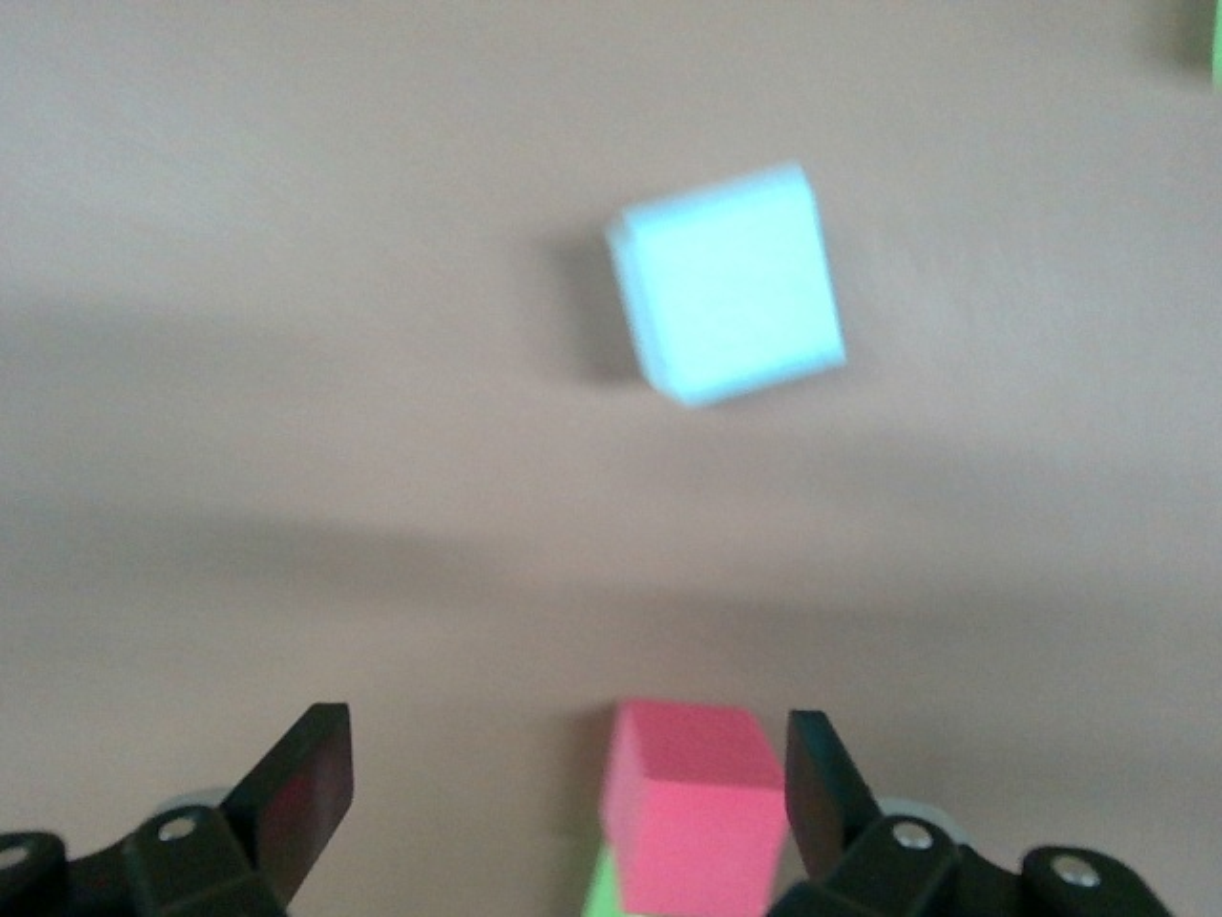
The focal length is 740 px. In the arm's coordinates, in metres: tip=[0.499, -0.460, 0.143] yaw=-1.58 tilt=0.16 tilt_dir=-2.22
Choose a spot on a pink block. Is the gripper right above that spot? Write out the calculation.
Pink block: pixel (694, 791)
Going straight down, the gripper lands at: (546, 549)
Offset right in the picture: about 0.050 m
Offset up in the picture: about -0.079 m
Picture right, in the arm's axes = (cos(yaw), sin(yaw)) = (cos(-1.58), sin(-1.58)) = (-0.009, -1.000)
Picture up, in the arm's axes = (-sin(yaw), cos(yaw)) = (1.000, -0.009)
Move = offset right * picture right + offset up * picture up = 0.050 * (-0.009, -1.000) + (-0.079) * (1.000, -0.009) = (-0.079, -0.049) m
New position = tip + move = (0.499, -0.460) + (-0.079, -0.049) = (0.420, -0.509) m
Distance to move = sqrt((-0.079)^2 + (-0.049)^2) = 0.093 m
Lined up (within 0.02 m)? 0.093 >= 0.02, so no
